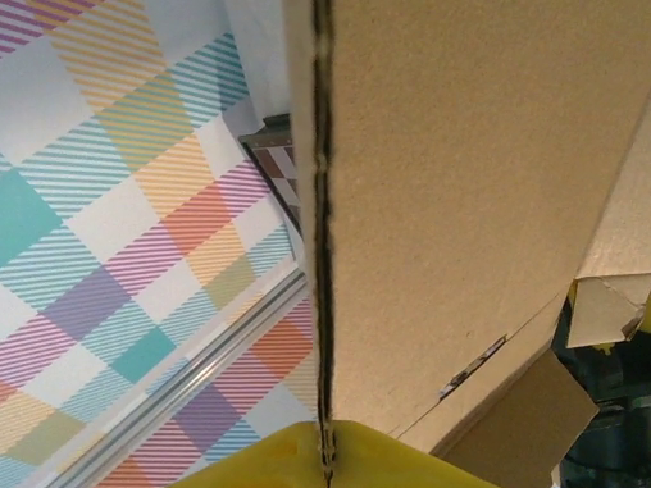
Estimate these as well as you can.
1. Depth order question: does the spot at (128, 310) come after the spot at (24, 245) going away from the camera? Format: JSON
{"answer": true}
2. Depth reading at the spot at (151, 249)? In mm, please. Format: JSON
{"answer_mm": 646}
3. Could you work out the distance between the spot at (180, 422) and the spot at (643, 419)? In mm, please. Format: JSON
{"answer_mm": 740}
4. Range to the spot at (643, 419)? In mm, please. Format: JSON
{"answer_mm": 277}
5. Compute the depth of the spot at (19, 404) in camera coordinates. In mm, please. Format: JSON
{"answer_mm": 631}
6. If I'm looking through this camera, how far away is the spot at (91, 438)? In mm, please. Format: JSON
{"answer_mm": 791}
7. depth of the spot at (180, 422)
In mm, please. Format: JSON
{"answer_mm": 846}
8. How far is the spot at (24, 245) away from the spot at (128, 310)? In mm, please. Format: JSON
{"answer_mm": 201}
